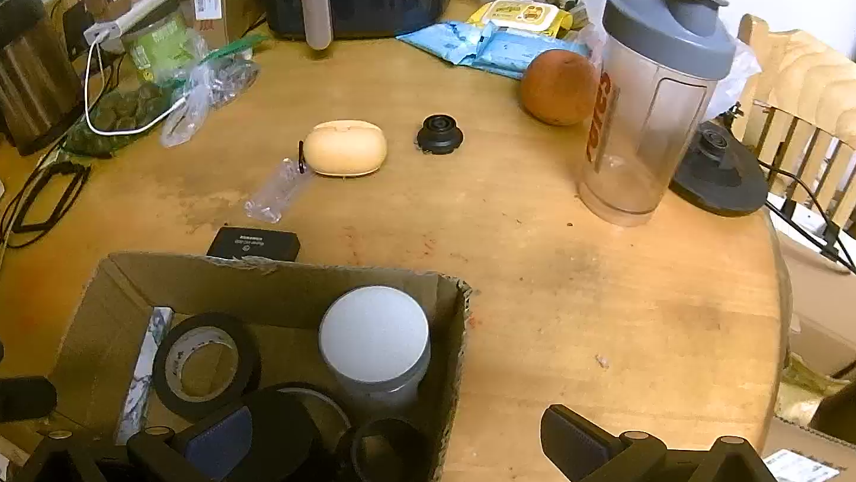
Is the black knob to the left or right of the green jar seen at <157, 43> in the image? Answer: right
Compared with the white-lidded jar seen at <374, 342>, is the cream oval case seen at <345, 147> closer to the camera or farther from it? Answer: farther
Toward the cream oval case seen at <345, 147>, how far does the black round container seen at <279, 440> need to go in each camera direction: left/right, up/down, forward/back? No need to be exact. Answer: right 1 in, then up 7 in, then forward 5 in
Which way, closer to the camera or farther from it, must the white-lidded jar seen at <374, 342> be carried to arrive at the black knob? Answer: farther
Going by the picture alone, is the black tape roll up or down from the cream oval case seen at <345, 147>? One word. Answer: down
Versus the flat black case seen at <254, 242>, is the white-lidded jar seen at <374, 342> closer or farther in camera depth? Answer: closer
